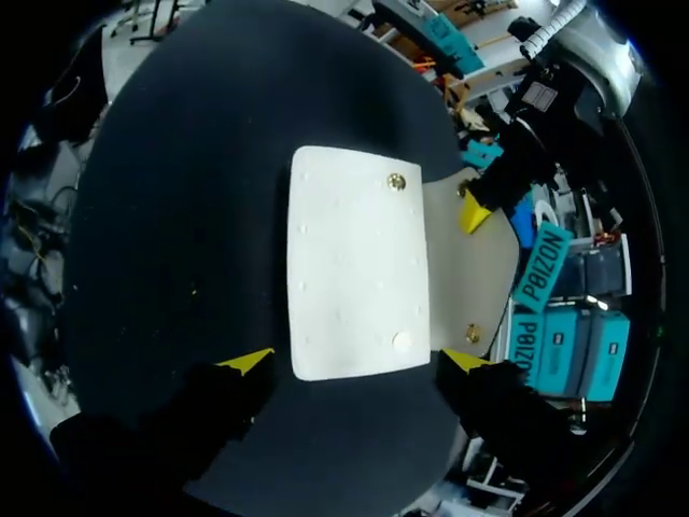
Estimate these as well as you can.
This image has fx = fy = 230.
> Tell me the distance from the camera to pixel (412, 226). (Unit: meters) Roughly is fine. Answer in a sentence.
Judging by eye, pixel (412, 226) is 0.21 meters from the camera.
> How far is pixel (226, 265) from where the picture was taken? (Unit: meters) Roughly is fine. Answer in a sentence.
From where the picture was taken, pixel (226, 265) is about 0.18 meters away.
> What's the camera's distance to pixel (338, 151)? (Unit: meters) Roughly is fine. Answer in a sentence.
The distance between the camera and pixel (338, 151) comes out to 0.19 meters.
